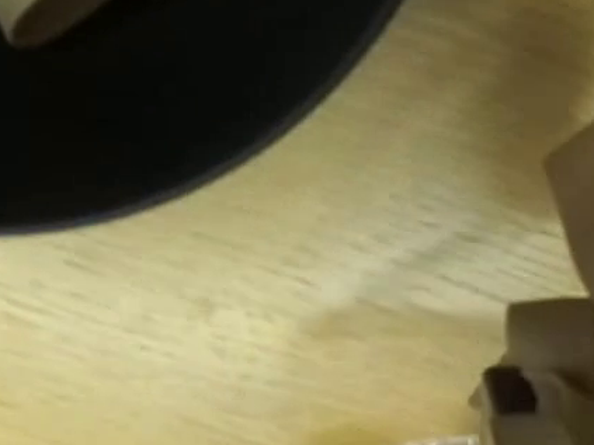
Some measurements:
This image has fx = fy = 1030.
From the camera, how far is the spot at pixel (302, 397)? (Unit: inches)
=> The distance from the camera to the spot at pixel (302, 397) is 10.3 inches.
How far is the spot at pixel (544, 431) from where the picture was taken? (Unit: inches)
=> From where the picture was taken, the spot at pixel (544, 431) is about 5.3 inches away.
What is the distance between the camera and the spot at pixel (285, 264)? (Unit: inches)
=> From the viewpoint of this photo, the spot at pixel (285, 264) is 9.7 inches away.
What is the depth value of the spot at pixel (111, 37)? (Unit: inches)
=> In this image, the depth of the spot at pixel (111, 37) is roughly 8.4 inches.
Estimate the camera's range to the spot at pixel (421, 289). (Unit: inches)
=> The camera is separated from the spot at pixel (421, 289) by 9.5 inches.
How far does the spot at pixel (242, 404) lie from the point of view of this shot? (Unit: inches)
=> The spot at pixel (242, 404) is at a depth of 10.5 inches.
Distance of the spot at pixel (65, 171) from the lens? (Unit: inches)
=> The camera depth at the spot at pixel (65, 171) is 7.2 inches.
